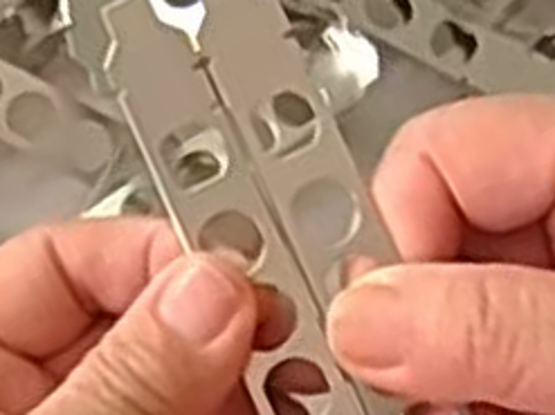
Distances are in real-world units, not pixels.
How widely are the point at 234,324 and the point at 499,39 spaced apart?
0.490ft

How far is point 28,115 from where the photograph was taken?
0.384m

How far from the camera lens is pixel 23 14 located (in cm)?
39.2

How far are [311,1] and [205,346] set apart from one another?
13.9 cm

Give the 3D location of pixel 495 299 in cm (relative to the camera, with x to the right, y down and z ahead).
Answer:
(3.8, 1.6, 27.8)

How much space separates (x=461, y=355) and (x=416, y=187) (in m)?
0.036

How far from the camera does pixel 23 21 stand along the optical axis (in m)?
0.392

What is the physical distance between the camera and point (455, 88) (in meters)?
0.405

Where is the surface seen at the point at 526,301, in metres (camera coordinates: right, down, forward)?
(0.043, 0.016, 0.276)

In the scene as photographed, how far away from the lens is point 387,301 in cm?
29.1

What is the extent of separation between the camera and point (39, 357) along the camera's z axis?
31.1cm

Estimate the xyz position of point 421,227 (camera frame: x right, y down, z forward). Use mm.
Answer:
(27, 4, 299)

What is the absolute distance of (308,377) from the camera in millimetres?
299

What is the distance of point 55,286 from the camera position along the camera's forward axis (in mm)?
309

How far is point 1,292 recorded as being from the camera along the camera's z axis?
0.306 m
